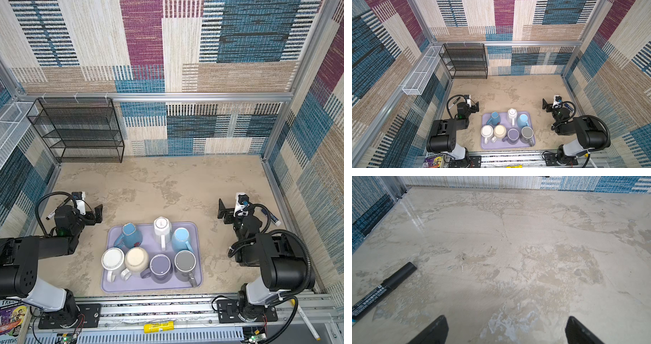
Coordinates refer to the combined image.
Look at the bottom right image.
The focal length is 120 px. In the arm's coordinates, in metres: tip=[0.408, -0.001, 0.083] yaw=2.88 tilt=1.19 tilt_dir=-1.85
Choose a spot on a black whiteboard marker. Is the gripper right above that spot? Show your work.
Black whiteboard marker: pixel (389, 280)
Where the gripper would land: (504, 338)
Offset right in the image ≈ -0.158 m
Offset up in the image ≈ 0.060 m
Image right, in the arm's axes = (cos(yaw), sin(yaw)) = (cos(2.88), sin(2.88)) = (-0.966, 0.259)
Image up, in the arm's axes = (-sin(yaw), cos(yaw)) = (-0.259, -0.966)
Move = offset right * image right + offset up * image up = -0.158 * (-0.966, 0.259) + 0.060 * (-0.259, -0.966) = (0.137, -0.099) m
Target = tip + move = (0.408, -0.001) + (0.137, -0.099) = (0.545, -0.100) m
Length of the move = sqrt(0.137^2 + (-0.099)^2) = 0.169 m
Lined up (within 0.02 m)? 0.169 >= 0.02, so no
